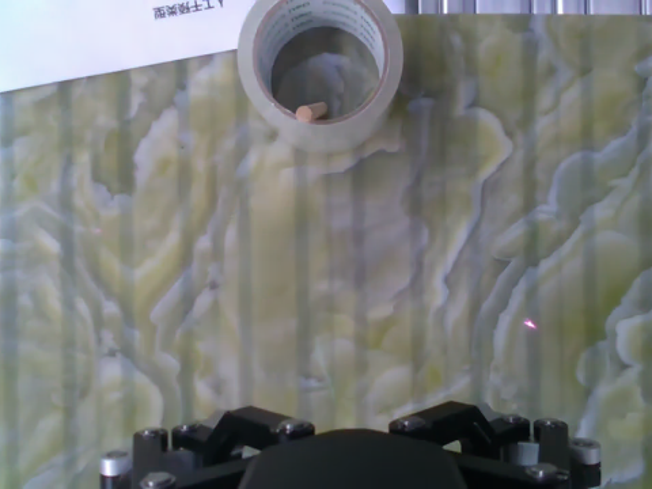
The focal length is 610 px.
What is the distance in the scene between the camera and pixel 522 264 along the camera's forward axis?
0.42 m

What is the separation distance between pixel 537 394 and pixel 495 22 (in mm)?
260

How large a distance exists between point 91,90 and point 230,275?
157mm

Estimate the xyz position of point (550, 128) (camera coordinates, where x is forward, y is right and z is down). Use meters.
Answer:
(0.418, 0.156, -0.081)

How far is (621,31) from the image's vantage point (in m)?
0.42

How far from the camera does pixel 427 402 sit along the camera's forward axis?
0.42 meters

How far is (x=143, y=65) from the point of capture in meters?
0.43

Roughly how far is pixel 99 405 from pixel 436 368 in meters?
0.23

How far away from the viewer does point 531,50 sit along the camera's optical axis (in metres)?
0.42

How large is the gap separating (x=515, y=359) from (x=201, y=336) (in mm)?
218

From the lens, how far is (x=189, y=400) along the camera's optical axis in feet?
1.42

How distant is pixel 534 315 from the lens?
0.42m

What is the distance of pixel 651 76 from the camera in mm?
415

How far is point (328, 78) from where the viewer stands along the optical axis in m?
0.42

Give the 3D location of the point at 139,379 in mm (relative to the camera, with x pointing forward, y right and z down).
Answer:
(433, -128, 93)

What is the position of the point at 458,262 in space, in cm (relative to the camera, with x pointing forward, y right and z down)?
(42.1, 9.2, 1.3)

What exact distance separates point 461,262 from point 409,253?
0.04 meters

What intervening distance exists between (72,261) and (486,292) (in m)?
0.29
